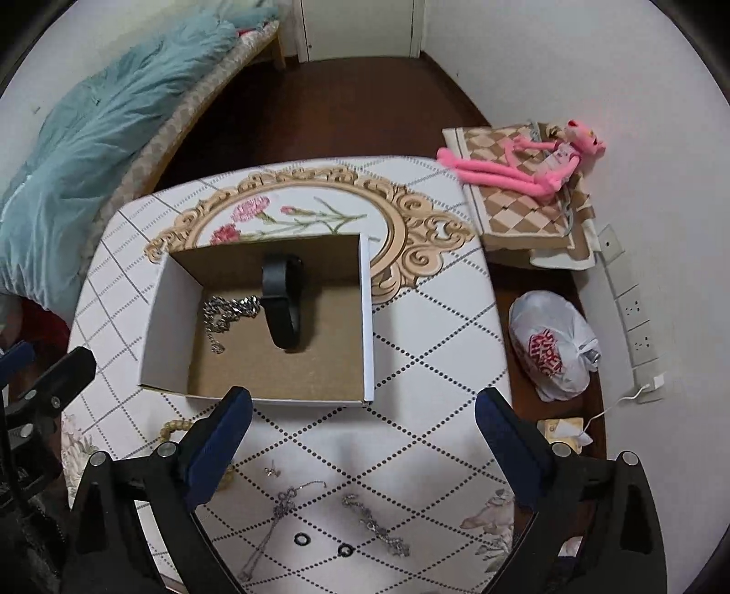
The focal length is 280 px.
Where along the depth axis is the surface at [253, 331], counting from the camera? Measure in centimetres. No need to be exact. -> 25
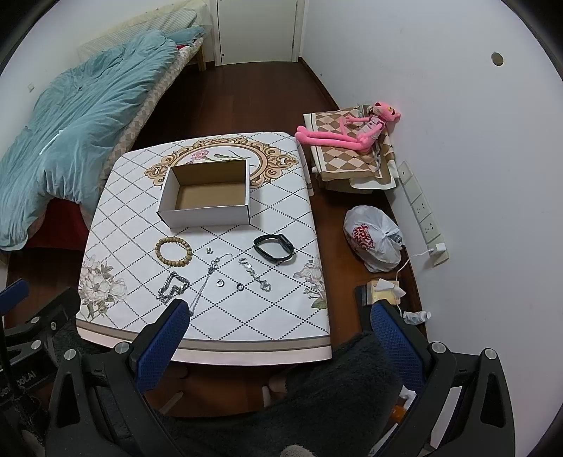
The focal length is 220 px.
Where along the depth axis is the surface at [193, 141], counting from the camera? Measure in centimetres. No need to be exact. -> 55
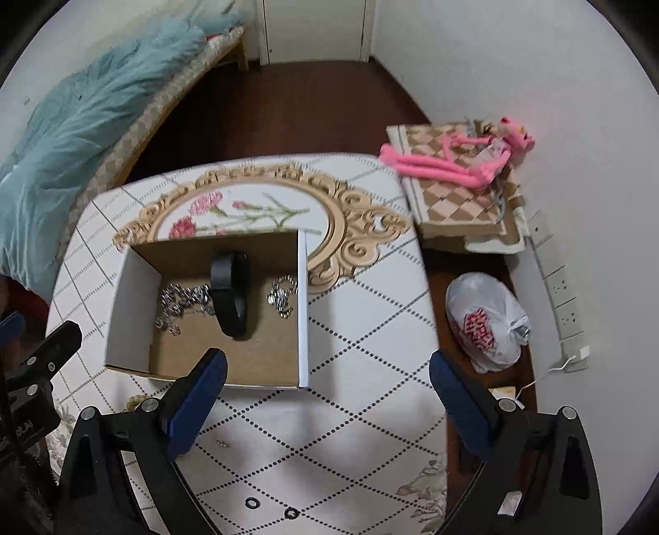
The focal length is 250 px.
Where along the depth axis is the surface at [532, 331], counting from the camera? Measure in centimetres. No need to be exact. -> 57
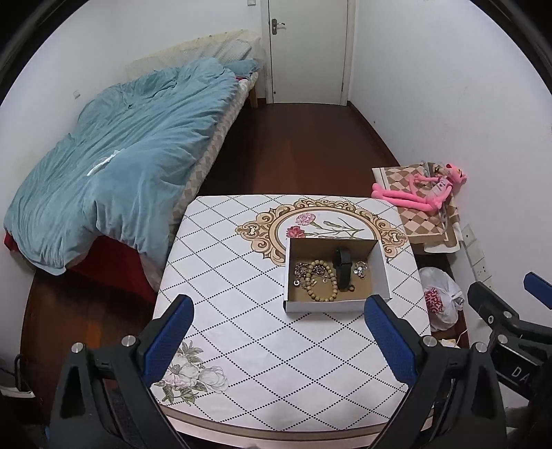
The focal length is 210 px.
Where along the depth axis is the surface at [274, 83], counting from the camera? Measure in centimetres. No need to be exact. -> 189
